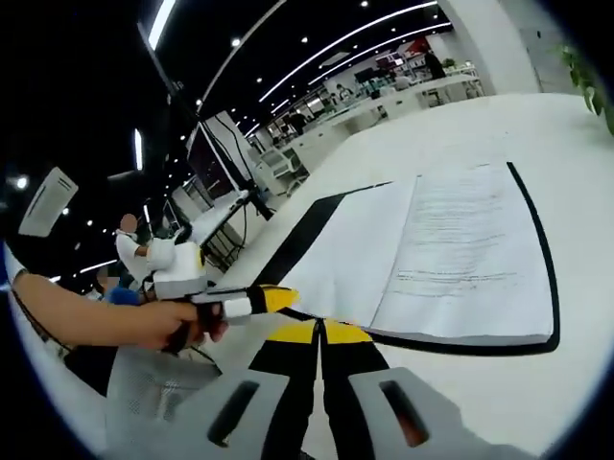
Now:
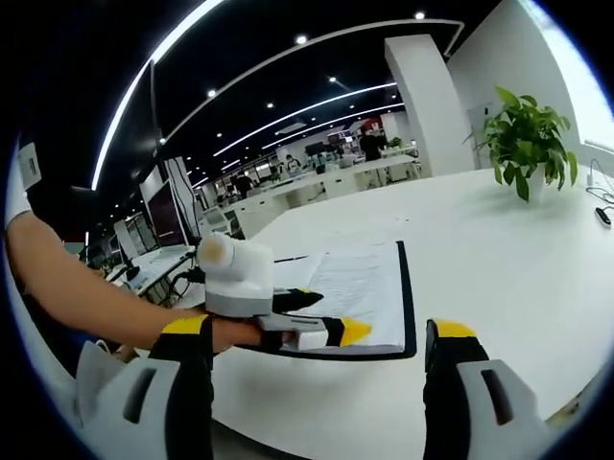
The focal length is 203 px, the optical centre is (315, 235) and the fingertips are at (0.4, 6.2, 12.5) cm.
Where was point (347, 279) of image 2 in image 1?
[462, 212]
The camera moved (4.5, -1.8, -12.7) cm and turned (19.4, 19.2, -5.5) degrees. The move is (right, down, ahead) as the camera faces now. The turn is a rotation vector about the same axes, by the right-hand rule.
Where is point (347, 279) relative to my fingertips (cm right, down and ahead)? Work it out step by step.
In image 1: (462, 212)
Lens distortion: too large to triangulate
Depth: about 38.6 cm
Right of the camera: about 6.4 cm
Down from the camera: about 8.6 cm
Offset = (right, down, depth) - fingertips = (6.4, 8.6, 38.6) - (0.4, 6.2, 12.5) = (6.0, 2.4, 26.1) cm
Would closing now pinch that exact spot? no
